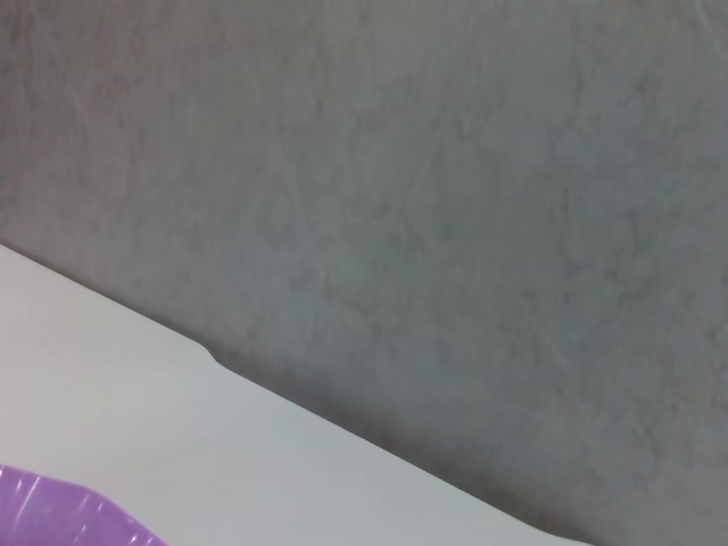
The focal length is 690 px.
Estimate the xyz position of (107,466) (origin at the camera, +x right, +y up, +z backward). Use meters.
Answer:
(-0.166, -0.121, -0.439)

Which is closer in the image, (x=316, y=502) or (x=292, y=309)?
(x=316, y=502)

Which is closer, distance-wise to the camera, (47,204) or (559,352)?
(559,352)

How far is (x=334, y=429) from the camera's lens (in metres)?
0.592

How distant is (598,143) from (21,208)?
0.650 m

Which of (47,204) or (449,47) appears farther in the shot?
(47,204)

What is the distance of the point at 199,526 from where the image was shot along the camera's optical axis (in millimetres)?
409

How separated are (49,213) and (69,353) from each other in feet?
0.862

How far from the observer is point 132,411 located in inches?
20.54

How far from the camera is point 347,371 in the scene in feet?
2.003

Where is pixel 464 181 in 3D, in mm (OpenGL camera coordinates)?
(74, 74, -546)

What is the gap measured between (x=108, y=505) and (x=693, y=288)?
38.2cm

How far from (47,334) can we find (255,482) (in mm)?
265

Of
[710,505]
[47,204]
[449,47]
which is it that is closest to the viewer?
[710,505]

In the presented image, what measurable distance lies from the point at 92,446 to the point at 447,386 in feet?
0.881

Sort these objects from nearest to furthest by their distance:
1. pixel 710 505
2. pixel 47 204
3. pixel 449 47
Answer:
1. pixel 710 505
2. pixel 449 47
3. pixel 47 204

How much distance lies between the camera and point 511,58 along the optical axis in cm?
52.6

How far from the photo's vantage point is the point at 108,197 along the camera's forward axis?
0.741 meters

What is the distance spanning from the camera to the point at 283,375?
645mm

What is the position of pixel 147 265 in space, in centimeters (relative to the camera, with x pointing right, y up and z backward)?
(-23.3, 0.9, -72.0)

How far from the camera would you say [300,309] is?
62.9cm

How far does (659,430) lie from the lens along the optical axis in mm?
485

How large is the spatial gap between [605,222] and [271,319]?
0.313m
